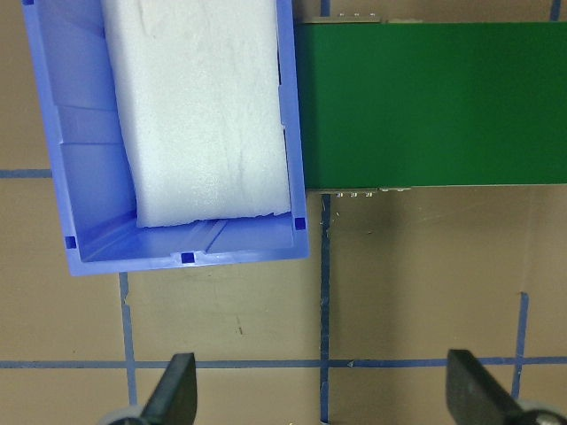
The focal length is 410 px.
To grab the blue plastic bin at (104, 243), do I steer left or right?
Going by the photo, left.
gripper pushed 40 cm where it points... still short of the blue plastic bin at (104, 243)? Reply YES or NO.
NO
